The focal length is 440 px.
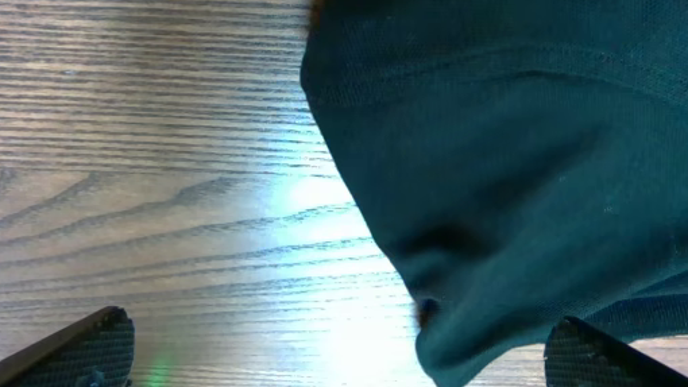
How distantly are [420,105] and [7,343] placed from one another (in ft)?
0.772

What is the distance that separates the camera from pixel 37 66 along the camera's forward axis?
132 millimetres

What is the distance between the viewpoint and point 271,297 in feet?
0.628

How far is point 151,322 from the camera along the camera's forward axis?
0.676ft

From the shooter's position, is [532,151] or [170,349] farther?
[170,349]

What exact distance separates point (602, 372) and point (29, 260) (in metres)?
0.207

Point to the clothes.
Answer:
(544, 109)

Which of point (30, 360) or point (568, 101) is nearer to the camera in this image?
point (30, 360)

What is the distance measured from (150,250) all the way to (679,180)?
0.195 meters

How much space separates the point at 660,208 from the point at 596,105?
53mm

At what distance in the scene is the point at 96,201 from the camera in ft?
0.536

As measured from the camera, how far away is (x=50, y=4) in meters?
0.121

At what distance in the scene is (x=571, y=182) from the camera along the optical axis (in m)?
0.146

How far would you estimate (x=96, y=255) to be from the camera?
18.1cm

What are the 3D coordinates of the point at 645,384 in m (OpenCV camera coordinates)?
(0.046, 0.029, 0.067)

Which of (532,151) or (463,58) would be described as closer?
(463,58)

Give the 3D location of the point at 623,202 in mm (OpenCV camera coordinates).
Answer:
(98, 3, 152)

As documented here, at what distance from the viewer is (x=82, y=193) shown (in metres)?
0.161
